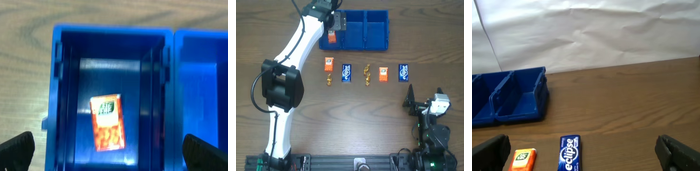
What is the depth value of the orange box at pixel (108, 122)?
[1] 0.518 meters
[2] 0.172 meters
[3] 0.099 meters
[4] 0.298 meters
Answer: [2]
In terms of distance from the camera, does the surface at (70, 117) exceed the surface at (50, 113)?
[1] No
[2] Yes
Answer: [2]
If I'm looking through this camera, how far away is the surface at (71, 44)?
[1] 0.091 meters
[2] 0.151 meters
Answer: [2]
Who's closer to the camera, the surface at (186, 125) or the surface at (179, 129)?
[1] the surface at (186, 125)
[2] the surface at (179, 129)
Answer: [2]
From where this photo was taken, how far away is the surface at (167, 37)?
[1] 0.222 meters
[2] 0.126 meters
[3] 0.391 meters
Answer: [2]
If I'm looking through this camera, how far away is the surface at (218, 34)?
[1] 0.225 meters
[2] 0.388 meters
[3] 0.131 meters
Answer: [3]
